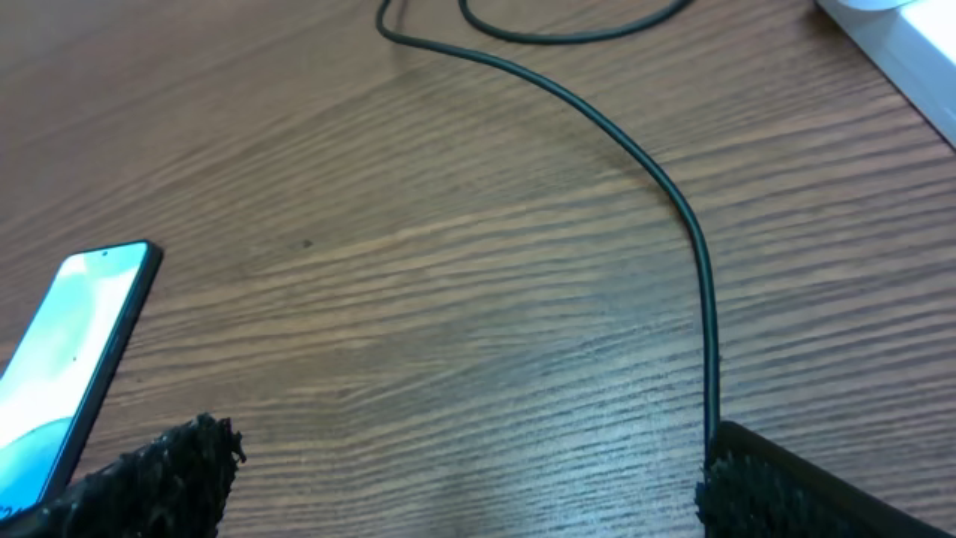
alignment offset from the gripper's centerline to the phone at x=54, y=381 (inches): 8.5 left, then 3.4 down
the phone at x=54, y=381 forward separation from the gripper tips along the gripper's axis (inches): 5.0
